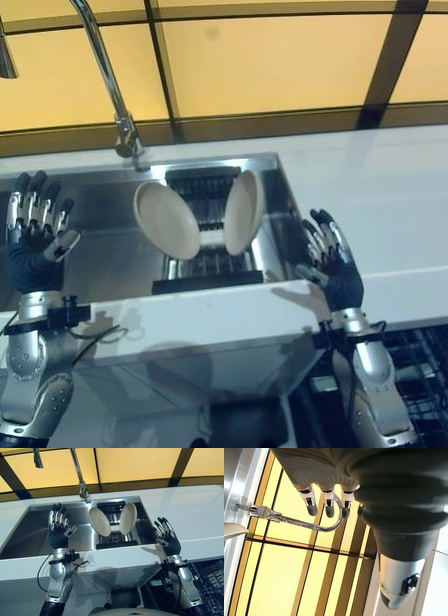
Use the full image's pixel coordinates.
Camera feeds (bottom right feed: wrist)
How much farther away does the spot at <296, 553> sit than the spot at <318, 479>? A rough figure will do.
67cm.
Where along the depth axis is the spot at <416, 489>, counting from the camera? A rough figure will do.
5cm.
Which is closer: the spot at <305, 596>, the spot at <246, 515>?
The spot at <246, 515>.
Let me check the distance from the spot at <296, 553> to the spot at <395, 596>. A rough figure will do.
76cm.
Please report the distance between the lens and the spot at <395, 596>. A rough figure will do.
8cm.
